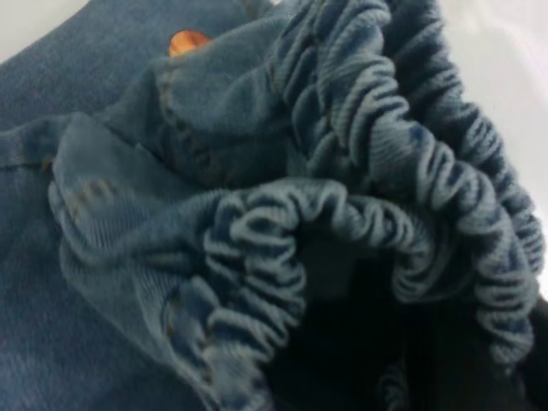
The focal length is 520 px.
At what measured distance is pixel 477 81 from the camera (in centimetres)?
36.1

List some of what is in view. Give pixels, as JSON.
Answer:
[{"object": "gathered waistband", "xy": [411, 154]}]

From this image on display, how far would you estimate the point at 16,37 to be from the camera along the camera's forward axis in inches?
9.59

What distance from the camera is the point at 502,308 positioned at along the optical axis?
0.11 meters

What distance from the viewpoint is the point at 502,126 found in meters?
0.36

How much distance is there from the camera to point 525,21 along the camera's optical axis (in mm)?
394

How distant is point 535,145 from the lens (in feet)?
1.22

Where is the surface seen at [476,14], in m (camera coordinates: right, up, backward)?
(0.139, 0.140, -0.374)

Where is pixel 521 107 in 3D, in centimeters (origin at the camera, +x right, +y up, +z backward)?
(17.1, 7.4, -37.4)

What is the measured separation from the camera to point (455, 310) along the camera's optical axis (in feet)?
0.37

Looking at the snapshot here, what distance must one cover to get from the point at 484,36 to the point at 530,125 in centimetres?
7.1

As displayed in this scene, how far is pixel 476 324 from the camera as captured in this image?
0.11 metres

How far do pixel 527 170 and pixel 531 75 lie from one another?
74 millimetres
